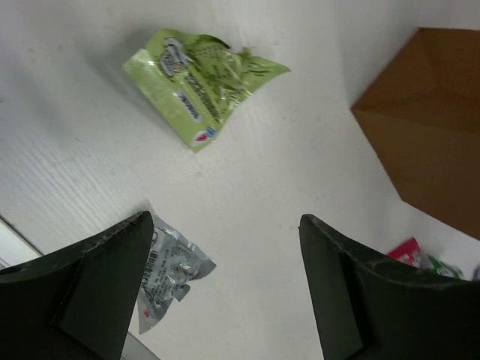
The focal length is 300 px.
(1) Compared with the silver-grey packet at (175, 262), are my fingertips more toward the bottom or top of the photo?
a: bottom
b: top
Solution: b
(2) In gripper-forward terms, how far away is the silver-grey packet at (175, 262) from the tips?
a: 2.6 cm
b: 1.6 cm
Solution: a
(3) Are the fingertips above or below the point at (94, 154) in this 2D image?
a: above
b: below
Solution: b
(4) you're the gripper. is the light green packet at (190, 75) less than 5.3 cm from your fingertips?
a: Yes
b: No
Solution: b
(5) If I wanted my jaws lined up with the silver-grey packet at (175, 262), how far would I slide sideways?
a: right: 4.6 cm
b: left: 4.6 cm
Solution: b
